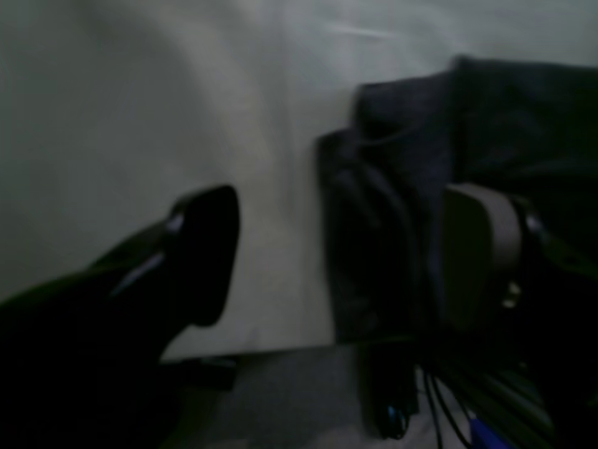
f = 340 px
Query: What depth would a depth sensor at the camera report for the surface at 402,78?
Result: 9.0 in
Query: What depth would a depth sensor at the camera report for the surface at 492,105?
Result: 8.1 in
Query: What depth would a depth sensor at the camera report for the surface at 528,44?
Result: 9.2 in
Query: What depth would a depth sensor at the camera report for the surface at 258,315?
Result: 8.7 in
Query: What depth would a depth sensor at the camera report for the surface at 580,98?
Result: 8.1 in
